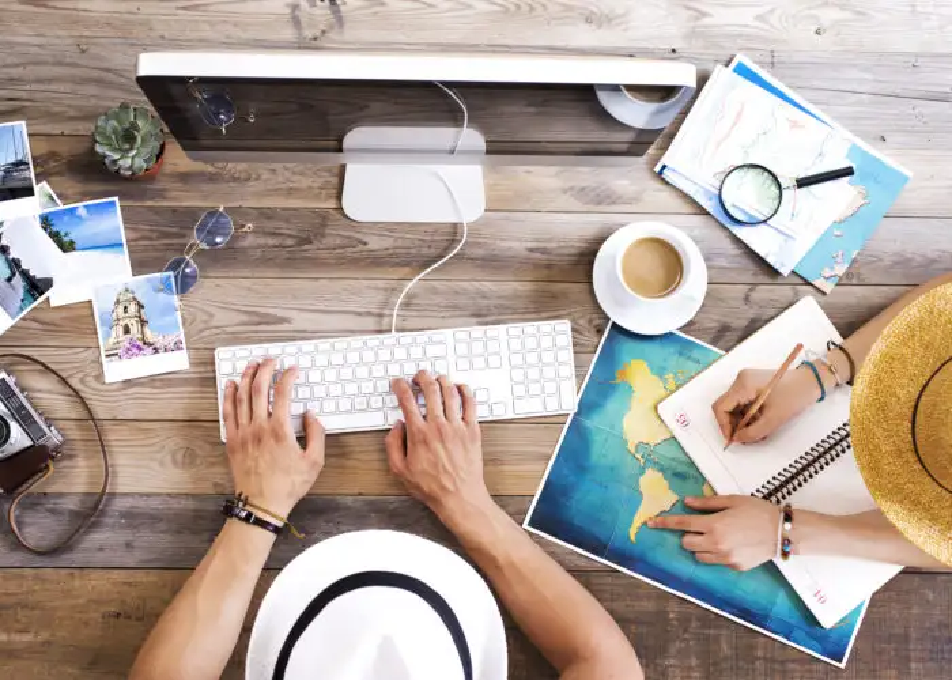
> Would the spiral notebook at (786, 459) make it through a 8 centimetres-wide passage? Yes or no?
no
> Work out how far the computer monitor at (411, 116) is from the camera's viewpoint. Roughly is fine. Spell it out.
ninety-six centimetres
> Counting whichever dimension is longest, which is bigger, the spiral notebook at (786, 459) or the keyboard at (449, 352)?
the keyboard
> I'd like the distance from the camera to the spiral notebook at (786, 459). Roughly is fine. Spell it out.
one hundred seventeen centimetres
